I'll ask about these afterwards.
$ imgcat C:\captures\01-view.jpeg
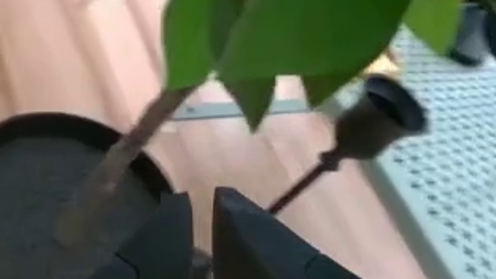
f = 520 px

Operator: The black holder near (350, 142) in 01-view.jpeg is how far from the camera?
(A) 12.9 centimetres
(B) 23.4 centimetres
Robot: (B) 23.4 centimetres
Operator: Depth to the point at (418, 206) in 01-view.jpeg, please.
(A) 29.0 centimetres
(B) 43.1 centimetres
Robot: (A) 29.0 centimetres
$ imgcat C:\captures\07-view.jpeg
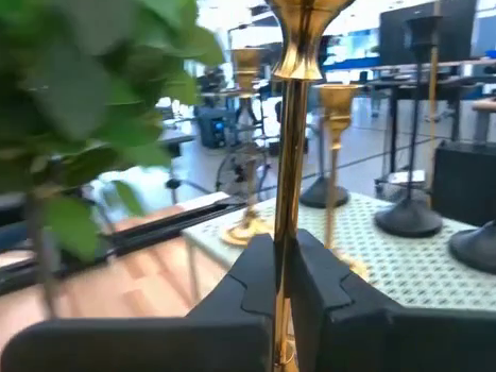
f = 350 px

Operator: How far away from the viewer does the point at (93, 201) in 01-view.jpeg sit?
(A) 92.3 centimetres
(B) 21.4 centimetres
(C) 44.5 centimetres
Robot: (B) 21.4 centimetres
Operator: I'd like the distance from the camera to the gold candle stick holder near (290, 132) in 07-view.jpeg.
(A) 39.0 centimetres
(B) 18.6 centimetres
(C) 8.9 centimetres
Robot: (C) 8.9 centimetres
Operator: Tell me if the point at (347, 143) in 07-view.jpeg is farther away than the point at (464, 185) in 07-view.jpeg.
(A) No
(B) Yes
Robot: (B) Yes
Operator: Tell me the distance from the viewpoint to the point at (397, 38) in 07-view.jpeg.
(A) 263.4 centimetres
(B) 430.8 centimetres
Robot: (A) 263.4 centimetres
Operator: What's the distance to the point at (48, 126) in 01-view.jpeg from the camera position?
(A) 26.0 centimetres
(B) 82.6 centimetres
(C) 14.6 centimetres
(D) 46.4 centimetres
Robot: (A) 26.0 centimetres
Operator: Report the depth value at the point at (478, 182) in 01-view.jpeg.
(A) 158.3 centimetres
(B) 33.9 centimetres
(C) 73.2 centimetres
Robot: (B) 33.9 centimetres
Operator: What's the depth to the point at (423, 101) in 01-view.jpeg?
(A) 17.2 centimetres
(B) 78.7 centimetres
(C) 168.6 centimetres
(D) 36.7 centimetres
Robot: (D) 36.7 centimetres
